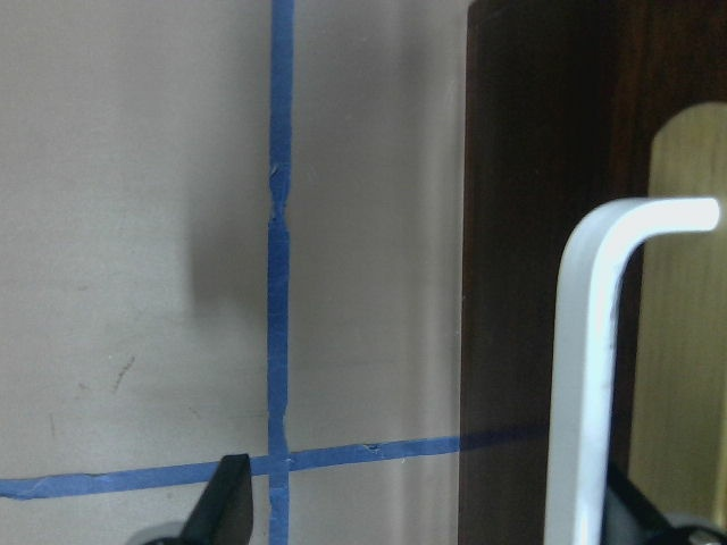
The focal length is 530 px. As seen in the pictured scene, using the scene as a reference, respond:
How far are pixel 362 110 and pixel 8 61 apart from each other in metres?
0.152

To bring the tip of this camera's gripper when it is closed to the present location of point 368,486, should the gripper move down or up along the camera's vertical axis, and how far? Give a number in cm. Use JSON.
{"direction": "down", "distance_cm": 5.8}

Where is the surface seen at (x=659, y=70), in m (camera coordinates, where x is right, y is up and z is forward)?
(0.082, 0.057, 0.147)

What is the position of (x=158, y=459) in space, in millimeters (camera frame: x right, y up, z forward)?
(-101, -90, 256)

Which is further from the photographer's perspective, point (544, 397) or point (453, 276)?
point (453, 276)

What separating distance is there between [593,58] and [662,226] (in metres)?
0.071

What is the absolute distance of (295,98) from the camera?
248mm

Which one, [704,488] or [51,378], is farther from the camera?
[51,378]

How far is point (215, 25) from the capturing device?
234 millimetres

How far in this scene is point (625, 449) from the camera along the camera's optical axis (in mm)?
159

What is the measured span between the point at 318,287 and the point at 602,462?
161 millimetres

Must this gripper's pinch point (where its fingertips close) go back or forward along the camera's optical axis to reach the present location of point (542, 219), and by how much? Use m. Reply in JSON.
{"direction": "forward", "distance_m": 0.046}

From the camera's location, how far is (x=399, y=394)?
0.930 feet

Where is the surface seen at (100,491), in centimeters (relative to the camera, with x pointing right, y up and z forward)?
(-12.7, -10.3, 25.1)

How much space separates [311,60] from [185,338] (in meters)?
0.144

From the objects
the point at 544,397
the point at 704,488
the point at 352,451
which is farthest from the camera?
the point at 352,451

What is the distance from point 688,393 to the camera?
0.136m

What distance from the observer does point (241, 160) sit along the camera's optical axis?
24.5 cm

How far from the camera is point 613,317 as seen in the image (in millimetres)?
142

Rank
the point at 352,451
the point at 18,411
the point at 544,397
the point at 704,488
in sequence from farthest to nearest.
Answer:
the point at 352,451, the point at 18,411, the point at 544,397, the point at 704,488

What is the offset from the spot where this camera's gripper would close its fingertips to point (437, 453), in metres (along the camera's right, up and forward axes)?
(0.027, -0.043, 0.135)

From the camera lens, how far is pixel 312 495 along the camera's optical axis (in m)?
0.280

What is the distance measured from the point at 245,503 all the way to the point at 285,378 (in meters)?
0.125

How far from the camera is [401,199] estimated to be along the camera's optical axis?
268 millimetres

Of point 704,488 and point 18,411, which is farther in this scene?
point 18,411

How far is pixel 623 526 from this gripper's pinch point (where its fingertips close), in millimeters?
63

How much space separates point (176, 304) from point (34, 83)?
110 mm
